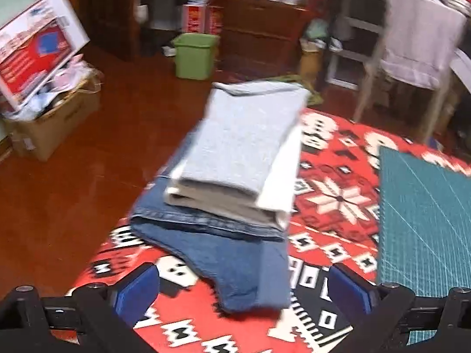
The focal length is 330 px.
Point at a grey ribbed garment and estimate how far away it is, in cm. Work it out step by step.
Pixel: (248, 120)
Opposite edges: (203, 119), (279, 148)
Size in pixels = √((279 − 203)² + (148 − 119)²) = 81 px
Physical size ≈ 10.4 cm
Distance = focal length × physical size / size in pixels = 330 × 10.4 / 81 = 42.4 cm
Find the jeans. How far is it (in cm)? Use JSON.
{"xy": [243, 257], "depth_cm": 36.3}
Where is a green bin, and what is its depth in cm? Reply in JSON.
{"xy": [194, 47], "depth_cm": 167.0}
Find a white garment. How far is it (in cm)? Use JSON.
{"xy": [423, 30], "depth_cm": 100.6}
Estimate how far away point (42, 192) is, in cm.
109.9
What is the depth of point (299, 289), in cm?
35.8
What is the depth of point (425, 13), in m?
0.961
